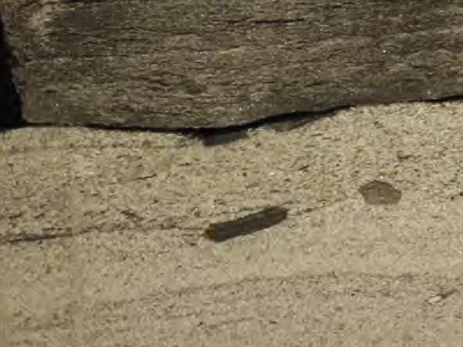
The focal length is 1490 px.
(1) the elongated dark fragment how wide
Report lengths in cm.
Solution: 0.9 centimeters
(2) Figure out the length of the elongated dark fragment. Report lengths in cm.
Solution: 4.0 centimeters
